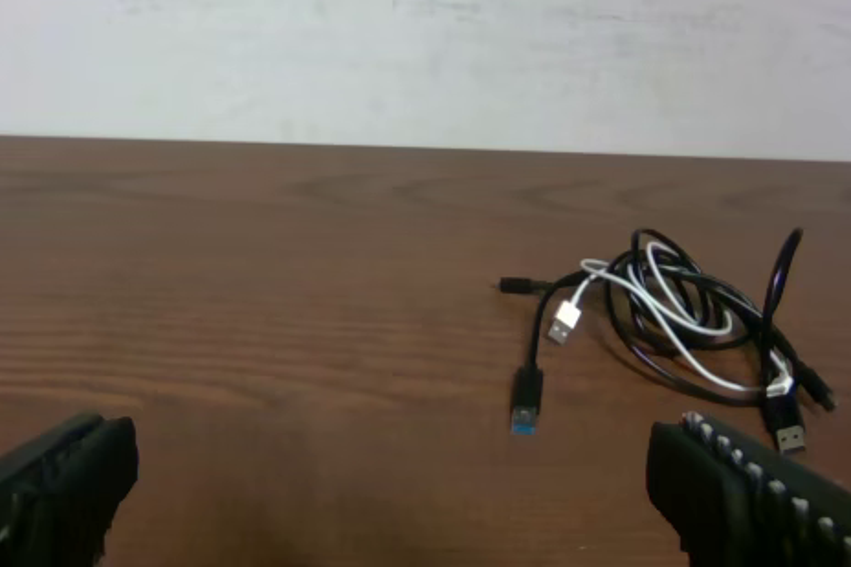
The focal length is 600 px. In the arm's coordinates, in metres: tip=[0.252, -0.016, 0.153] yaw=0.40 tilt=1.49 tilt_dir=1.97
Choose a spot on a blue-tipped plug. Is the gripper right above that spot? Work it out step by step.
Blue-tipped plug: pixel (527, 406)
Going straight down, the gripper lands: below the image
Error right in the image ≈ 0.081 m
Error up in the image ≈ 0.164 m
Image right, in the arm's axes = (cos(yaw), sin(yaw)) = (cos(0.40), sin(0.40)) = (0.921, 0.389)
Image up, in the arm's axes = (-sin(yaw), cos(yaw)) = (-0.389, 0.921)
Move = error right × image right + error up × image up = 0.081 × (0.921, 0.389) + 0.164 × (-0.389, 0.921) = (0.011, 0.183) m
Goal = tip + move = (0.252, -0.016) + (0.011, 0.183) = (0.263, 0.167) m
Length of the move = √(0.011² + 0.183²) = 0.183 m
Lined up (within 0.02 m)? 0.183 ≥ 0.02, so no
